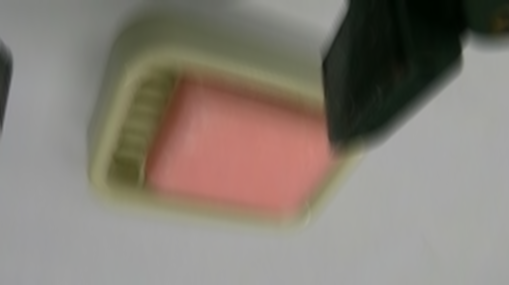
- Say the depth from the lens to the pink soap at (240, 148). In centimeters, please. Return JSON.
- {"answer_cm": 17.8}
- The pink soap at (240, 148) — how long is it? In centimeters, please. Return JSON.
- {"answer_cm": 7.8}
